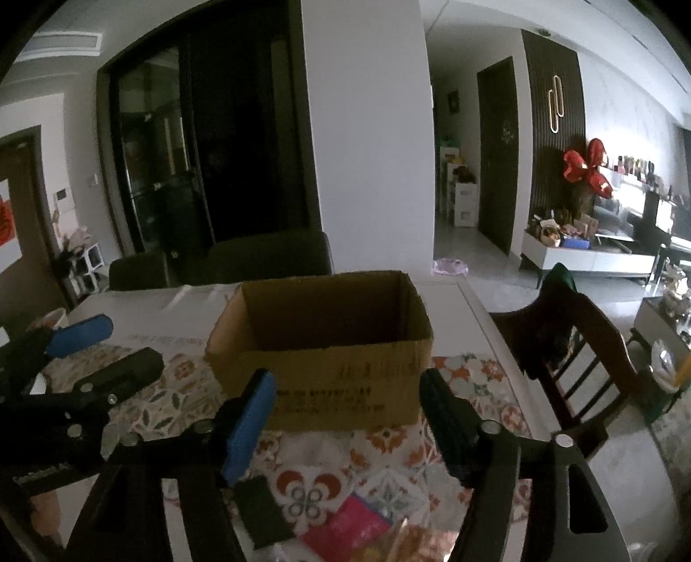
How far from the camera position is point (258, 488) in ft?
0.758

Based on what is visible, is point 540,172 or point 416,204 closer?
point 416,204

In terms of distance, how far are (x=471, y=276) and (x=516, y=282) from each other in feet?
1.348

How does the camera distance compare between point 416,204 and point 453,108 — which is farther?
point 453,108

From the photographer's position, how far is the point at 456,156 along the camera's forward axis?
11.215ft

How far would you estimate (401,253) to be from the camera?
1462 millimetres

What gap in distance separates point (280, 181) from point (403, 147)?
0.697 metres

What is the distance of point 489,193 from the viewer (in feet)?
9.051

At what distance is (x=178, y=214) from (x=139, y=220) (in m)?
0.388

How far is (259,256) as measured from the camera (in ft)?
2.381

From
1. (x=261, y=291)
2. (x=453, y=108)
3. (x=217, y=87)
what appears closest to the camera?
(x=261, y=291)

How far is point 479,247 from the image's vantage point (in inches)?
106.65

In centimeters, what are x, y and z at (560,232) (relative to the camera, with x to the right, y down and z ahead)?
(171.0, -42.0, 166.2)

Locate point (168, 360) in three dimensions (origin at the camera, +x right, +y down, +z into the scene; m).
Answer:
(-0.353, 0.152, 0.446)

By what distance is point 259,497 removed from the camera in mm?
220

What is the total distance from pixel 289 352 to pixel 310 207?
1219 mm

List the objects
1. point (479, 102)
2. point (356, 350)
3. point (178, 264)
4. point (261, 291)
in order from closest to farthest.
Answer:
point (356, 350) < point (261, 291) < point (178, 264) < point (479, 102)

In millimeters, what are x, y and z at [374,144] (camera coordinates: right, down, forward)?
(140, -658, 1197)

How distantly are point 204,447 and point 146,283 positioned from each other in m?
0.960

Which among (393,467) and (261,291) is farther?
(261,291)

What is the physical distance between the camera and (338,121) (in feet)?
3.770

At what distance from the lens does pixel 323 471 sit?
0.260 m

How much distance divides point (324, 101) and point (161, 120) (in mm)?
1076
